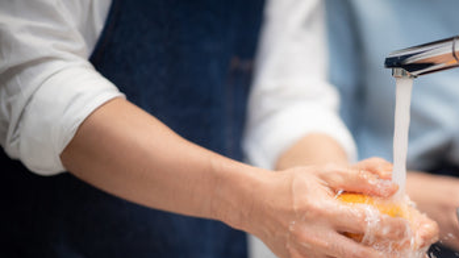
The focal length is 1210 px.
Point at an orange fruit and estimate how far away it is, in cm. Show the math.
Location: (378, 204)
Endpoints: (337, 198), (409, 211)
Size in pixels = √((409 − 337)² + (211 − 198)²) = 73 px
Actual size ≈ 7.0 cm
Distance = focal length × actual size / size in pixels = 1210 × 7.0 / 73 = 116.0 cm
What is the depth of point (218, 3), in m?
1.55
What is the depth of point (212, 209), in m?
1.22
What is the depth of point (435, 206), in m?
1.58
